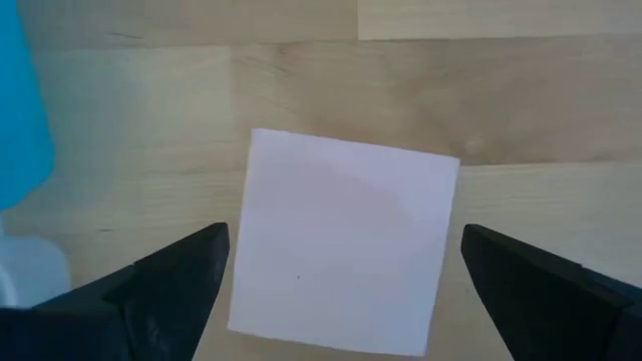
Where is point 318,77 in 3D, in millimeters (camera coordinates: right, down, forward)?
(0, -38, 121)

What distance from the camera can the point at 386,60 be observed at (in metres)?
0.12

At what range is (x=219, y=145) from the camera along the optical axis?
123 mm

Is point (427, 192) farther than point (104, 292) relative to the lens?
Yes

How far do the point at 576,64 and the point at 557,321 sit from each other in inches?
3.87

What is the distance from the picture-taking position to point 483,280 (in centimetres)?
9.7

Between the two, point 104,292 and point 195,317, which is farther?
point 195,317

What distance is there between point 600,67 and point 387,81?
0.08 meters

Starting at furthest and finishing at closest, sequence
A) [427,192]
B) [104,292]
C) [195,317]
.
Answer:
1. [427,192]
2. [195,317]
3. [104,292]

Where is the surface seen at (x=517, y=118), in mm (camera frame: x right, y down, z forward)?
(75, -23, 121)

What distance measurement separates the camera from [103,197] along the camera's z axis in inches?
4.95

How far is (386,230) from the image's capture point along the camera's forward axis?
120mm

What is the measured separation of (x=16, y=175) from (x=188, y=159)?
0.05 m

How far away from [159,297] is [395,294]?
0.278ft

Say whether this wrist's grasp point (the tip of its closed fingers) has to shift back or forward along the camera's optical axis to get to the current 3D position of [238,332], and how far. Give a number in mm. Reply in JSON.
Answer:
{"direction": "forward", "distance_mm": 19}

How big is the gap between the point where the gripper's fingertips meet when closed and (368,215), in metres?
0.01

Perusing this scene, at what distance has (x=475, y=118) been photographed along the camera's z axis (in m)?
0.12

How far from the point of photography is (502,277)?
0.289 ft

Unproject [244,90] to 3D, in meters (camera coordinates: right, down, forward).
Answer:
(-0.028, -0.033, 0.122)

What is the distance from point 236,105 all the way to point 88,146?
0.197ft

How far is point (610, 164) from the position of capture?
0.398ft

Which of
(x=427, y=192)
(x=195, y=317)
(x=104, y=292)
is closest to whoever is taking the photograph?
(x=104, y=292)

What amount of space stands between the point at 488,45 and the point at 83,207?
0.17m

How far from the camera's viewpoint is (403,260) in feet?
0.39

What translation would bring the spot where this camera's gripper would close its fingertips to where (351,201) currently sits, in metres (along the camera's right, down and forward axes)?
(0.002, -0.011, 0.010)

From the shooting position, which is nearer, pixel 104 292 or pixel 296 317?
pixel 104 292

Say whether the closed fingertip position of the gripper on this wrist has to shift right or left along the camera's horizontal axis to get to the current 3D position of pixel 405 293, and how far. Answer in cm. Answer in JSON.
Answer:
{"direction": "right", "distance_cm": 2.2}
